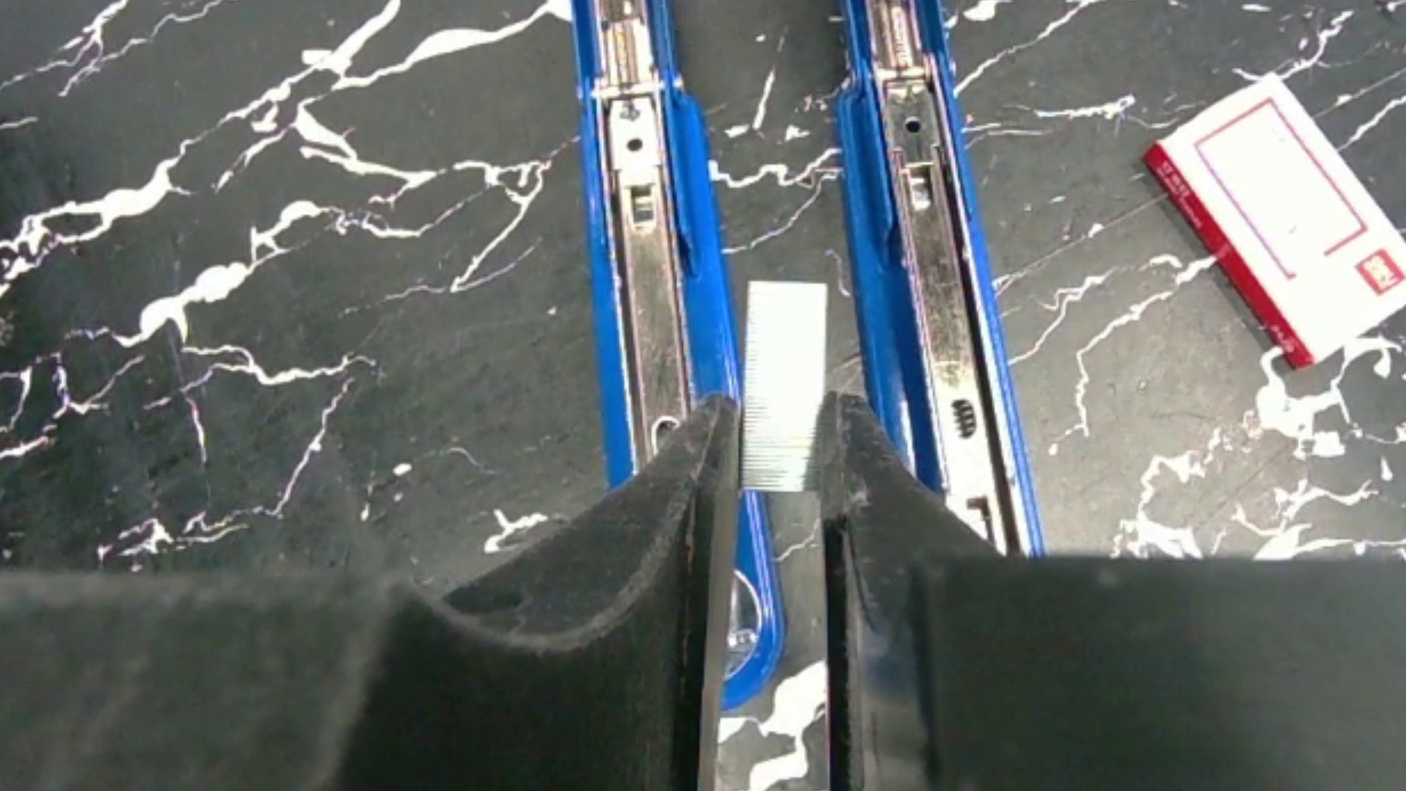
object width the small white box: 4 centimeters.
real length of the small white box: 7 centimeters.
